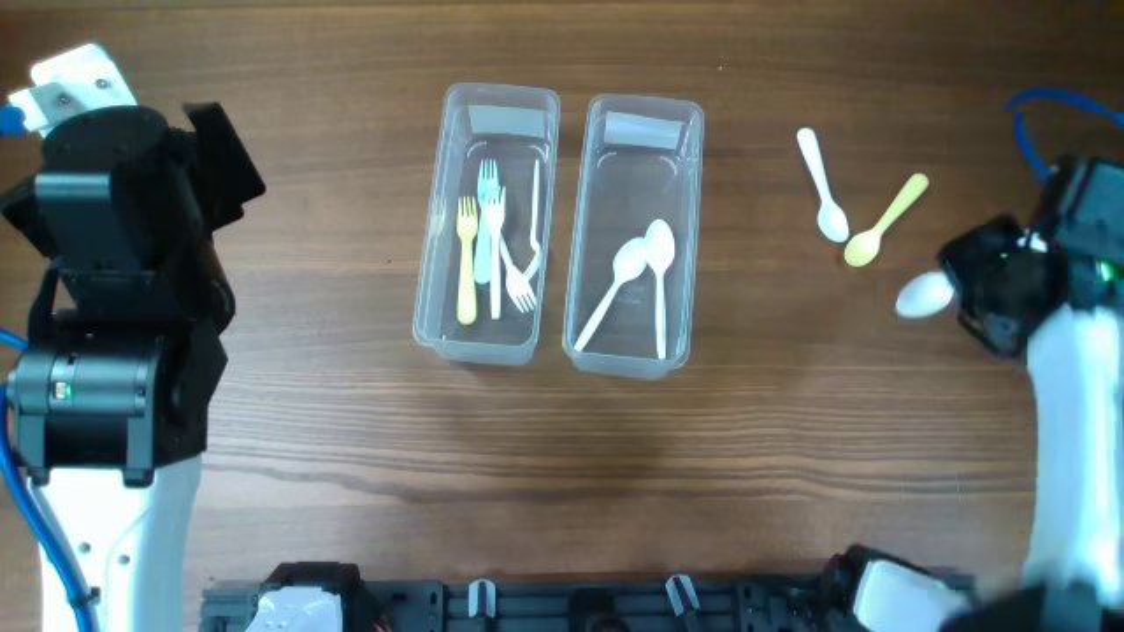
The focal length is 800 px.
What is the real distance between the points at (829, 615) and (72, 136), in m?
0.70
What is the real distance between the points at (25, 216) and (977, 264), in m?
0.71
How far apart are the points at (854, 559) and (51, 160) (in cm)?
67.2
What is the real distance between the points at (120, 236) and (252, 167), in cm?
18.0
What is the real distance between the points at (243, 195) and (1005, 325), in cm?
62.6
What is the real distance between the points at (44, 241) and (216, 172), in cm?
11.3
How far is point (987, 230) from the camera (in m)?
0.68
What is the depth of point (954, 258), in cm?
69.1
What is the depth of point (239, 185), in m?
0.54
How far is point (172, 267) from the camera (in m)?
0.41
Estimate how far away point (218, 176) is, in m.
0.51
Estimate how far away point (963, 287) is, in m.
0.69
